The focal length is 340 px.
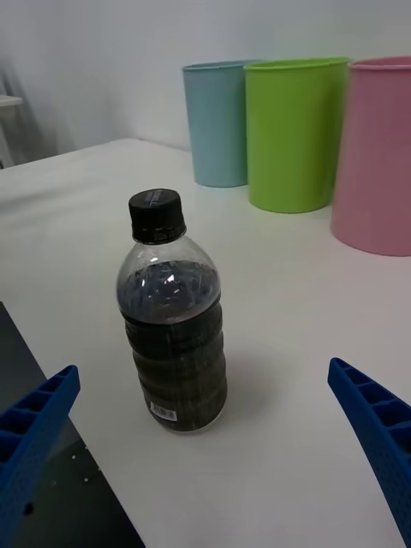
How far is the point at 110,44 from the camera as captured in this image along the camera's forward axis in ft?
3.351

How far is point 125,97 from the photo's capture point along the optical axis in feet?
3.546

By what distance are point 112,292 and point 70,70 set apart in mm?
1234

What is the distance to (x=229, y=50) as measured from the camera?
715mm

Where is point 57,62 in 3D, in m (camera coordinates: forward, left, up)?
(1.328, 0.576, 0.858)

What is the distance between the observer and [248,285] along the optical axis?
421 millimetres

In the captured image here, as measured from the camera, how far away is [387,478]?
0.092 meters

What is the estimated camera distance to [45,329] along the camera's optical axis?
38.0cm

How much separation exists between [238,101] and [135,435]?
56.9cm

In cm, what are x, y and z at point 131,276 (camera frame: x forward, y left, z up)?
(19.9, 4.2, 0.0)

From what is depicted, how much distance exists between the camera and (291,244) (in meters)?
0.497

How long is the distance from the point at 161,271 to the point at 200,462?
15.0 centimetres

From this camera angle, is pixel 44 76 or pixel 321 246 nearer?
pixel 321 246

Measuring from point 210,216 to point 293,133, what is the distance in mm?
189

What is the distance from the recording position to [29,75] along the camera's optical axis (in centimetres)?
160.2

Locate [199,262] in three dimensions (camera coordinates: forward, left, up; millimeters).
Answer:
(208, 1, 9)

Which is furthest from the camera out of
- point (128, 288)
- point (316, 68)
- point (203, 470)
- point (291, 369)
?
point (316, 68)

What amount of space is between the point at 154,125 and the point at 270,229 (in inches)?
26.59

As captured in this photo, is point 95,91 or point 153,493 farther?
point 95,91

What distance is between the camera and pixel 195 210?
62.3 centimetres

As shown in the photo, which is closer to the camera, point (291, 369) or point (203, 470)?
point (203, 470)

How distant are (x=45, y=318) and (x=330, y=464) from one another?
328 millimetres

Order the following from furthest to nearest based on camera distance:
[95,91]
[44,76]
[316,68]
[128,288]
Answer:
[44,76] → [95,91] → [316,68] → [128,288]
